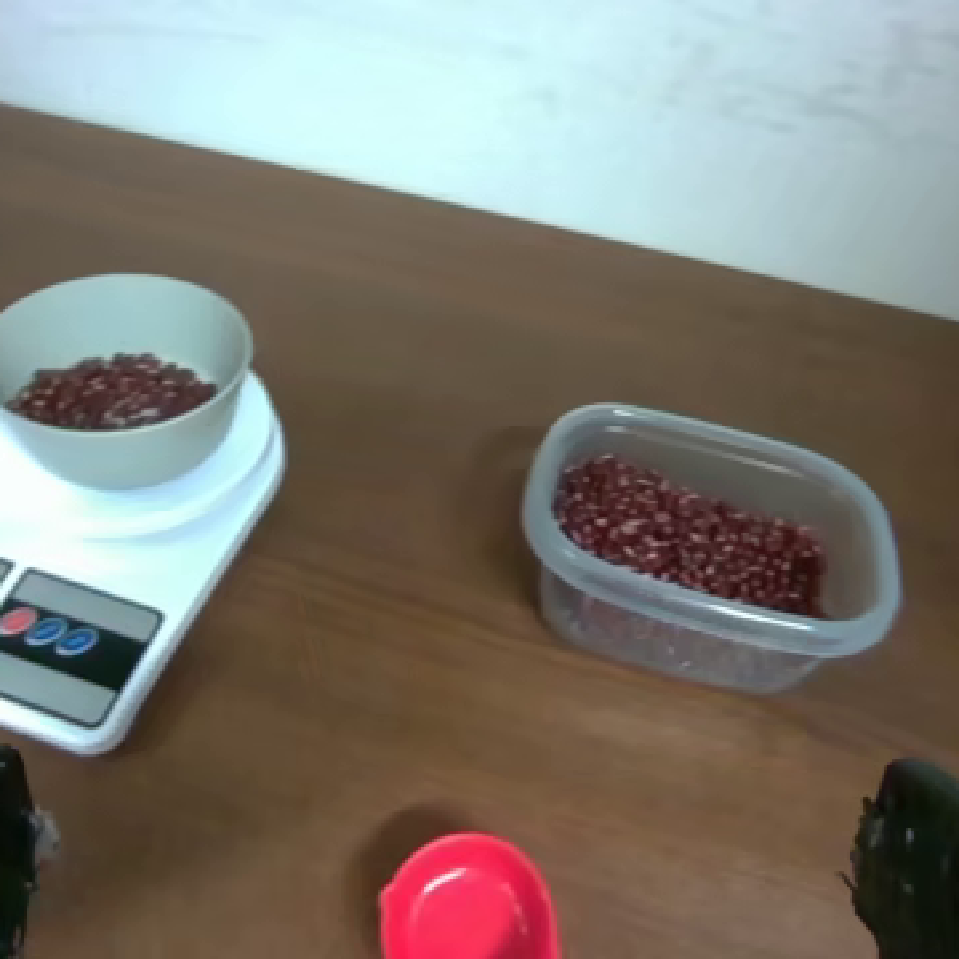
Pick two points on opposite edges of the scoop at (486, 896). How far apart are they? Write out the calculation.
Actual size ≈ 5.7 cm
Opposite edges: (382, 896), (547, 896)
Apparent size = 547 − 382 = 165 px
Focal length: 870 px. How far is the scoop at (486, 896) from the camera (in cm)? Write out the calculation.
Depth = focal length × actual size ÷ apparent size = 870 × 5.7 ÷ 165 = 30.1 cm
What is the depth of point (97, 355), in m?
0.444
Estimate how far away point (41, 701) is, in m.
0.341
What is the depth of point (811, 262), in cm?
67.7
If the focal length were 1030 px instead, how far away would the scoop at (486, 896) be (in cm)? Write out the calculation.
Depth = focal length × actual size ÷ apparent size = 1030 × 5.7 ÷ 165 = 35.6 cm
